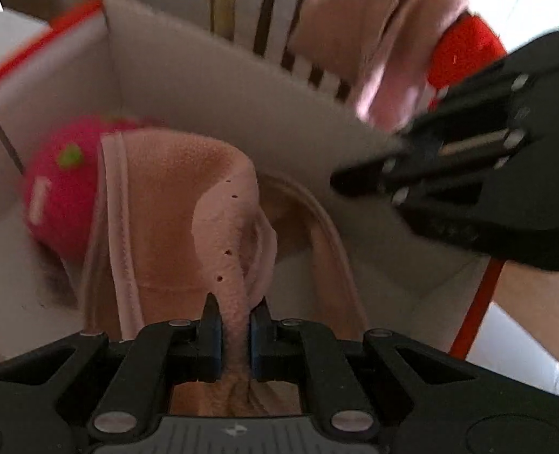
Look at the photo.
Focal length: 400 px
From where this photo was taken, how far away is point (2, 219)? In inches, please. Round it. Approximately 9 in
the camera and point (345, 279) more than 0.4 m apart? No
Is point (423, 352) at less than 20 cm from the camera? Yes
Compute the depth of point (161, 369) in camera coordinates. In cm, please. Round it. Approximately 8 cm
